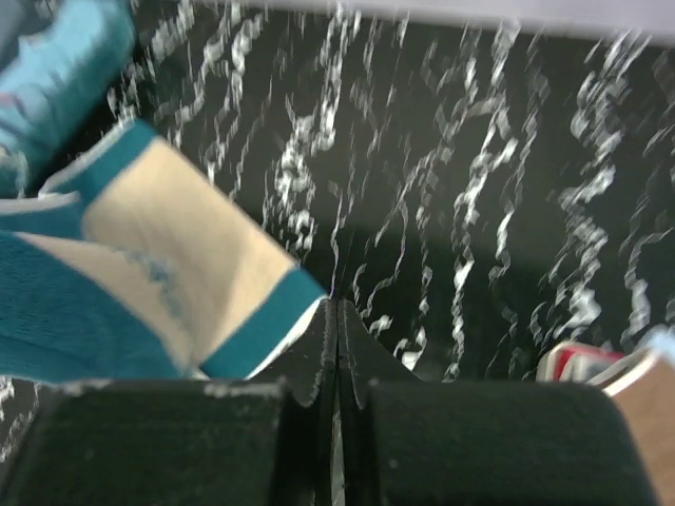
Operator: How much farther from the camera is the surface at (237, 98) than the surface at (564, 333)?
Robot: 126mm.
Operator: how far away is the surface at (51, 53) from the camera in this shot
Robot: 522mm.
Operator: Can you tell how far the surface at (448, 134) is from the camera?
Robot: 494mm.
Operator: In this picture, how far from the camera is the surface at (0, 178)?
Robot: 491mm.
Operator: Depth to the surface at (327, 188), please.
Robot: 491mm.
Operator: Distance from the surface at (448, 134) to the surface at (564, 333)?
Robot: 257mm.
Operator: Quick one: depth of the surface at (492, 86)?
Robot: 505mm.
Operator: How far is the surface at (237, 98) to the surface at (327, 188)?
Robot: 182mm.
